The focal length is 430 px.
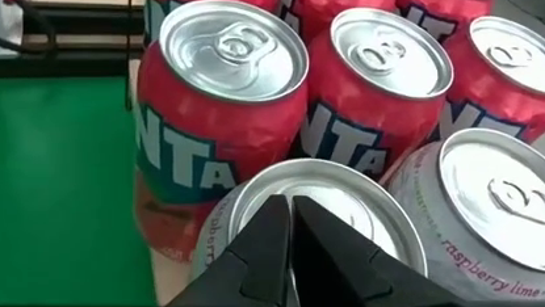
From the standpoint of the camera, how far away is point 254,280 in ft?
0.213

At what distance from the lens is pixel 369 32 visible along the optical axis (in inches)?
7.08

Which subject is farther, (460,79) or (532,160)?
(460,79)

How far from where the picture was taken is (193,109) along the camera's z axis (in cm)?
13.7

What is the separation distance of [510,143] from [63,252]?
0.239 meters

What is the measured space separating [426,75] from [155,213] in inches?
5.03

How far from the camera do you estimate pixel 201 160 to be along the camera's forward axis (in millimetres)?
149

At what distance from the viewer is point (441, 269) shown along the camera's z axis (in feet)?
0.444

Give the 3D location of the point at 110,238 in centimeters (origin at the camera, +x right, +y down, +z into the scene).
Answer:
(-10.1, 5.3, 26.4)

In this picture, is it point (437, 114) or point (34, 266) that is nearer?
point (437, 114)

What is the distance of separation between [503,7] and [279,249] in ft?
9.736

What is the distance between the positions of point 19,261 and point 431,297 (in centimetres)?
24.9

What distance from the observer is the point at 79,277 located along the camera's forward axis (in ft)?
0.804

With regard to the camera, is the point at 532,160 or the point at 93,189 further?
the point at 93,189

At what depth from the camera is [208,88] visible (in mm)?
135

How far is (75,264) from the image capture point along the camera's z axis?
9.80 inches

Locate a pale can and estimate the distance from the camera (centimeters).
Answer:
[368, 214], 12.0 centimeters

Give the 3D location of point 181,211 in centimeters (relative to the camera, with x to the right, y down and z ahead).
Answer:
(-3.8, 2.4, 17.8)
